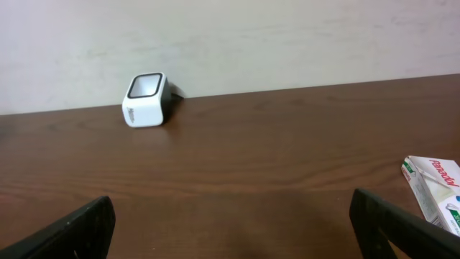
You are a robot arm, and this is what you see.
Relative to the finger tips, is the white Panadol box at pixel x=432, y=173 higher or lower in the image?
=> higher
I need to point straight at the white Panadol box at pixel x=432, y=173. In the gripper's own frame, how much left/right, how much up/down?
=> 23.3 centimeters right / 8.6 centimeters down
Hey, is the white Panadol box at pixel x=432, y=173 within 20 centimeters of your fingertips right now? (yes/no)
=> no
